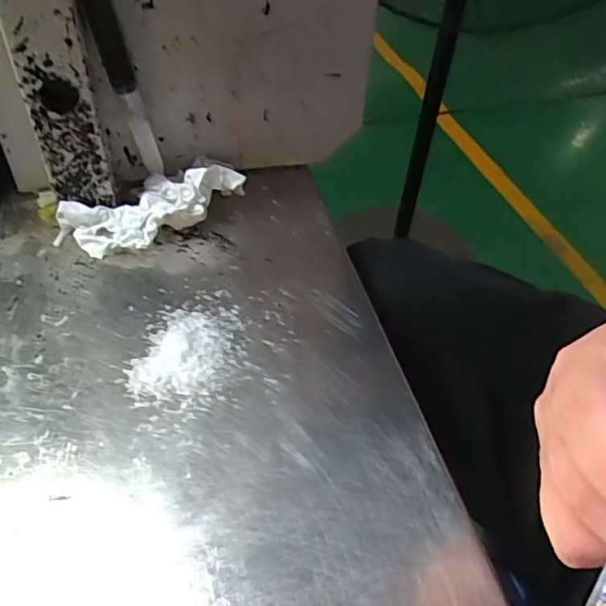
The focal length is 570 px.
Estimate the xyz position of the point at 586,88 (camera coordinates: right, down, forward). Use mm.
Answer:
(901, -681, 1801)

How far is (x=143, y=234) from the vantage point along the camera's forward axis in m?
0.386

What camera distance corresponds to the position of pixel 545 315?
41.8 cm

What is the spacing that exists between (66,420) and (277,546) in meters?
0.129

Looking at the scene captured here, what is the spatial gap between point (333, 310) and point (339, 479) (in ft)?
0.380

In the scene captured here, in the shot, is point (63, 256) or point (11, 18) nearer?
point (11, 18)

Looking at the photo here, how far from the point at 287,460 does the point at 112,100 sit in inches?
10.17

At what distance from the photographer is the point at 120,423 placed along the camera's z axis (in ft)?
0.981

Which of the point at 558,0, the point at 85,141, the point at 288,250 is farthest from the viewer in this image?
the point at 558,0

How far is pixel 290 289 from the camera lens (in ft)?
1.222

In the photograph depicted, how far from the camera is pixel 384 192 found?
5.552ft

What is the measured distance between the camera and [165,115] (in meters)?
0.399

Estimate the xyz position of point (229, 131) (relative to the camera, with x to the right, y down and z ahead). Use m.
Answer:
(-0.055, -0.128, 0.422)

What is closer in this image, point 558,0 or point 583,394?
point 583,394

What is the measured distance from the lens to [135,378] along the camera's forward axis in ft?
1.043

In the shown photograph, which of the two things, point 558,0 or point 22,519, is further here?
point 558,0

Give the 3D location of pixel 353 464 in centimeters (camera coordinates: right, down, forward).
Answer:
(2.6, 8.4, 29.3)

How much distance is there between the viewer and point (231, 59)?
0.376 m

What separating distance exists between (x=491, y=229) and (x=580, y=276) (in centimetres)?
26.0

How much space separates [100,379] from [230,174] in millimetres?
169

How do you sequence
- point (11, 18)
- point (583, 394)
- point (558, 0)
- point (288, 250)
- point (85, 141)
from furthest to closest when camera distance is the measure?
1. point (558, 0)
2. point (288, 250)
3. point (85, 141)
4. point (11, 18)
5. point (583, 394)

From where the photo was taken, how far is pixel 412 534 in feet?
0.885

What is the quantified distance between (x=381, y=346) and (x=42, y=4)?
265mm
